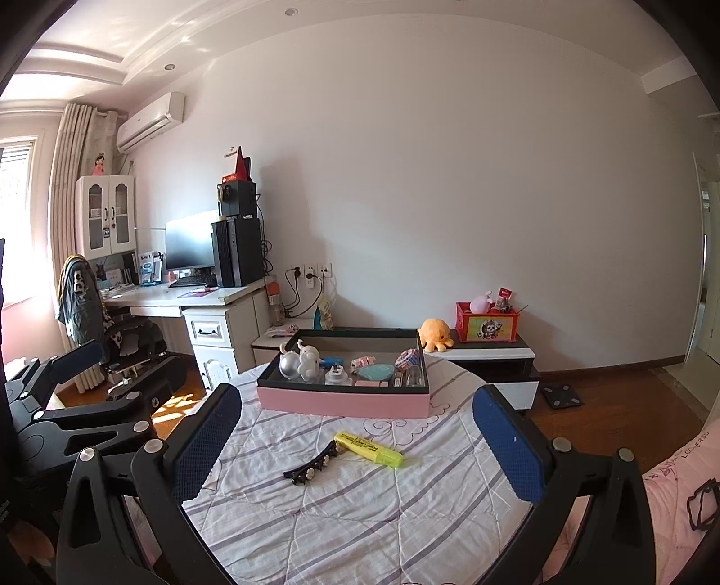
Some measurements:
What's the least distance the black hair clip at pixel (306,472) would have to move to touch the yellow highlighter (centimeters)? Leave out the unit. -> 1.2
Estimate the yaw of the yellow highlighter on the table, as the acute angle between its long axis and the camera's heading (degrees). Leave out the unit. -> 52
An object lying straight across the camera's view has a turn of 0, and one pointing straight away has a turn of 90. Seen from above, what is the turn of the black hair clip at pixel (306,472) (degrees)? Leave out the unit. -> 45
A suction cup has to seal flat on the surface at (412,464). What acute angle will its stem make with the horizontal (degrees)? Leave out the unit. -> 90
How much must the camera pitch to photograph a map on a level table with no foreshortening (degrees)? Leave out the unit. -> 76
